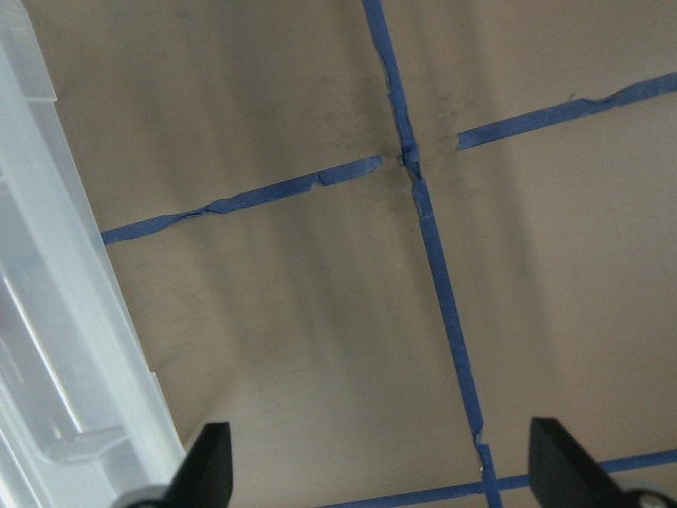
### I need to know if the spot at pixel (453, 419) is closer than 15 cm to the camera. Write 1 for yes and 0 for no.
0

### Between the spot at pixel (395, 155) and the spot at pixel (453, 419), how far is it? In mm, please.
183 mm

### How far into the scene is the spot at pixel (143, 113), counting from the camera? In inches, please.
12.0 in

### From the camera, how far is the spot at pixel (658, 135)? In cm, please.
27.5 cm

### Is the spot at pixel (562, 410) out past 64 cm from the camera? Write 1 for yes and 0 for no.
0

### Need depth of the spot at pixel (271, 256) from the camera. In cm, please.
32.0 cm

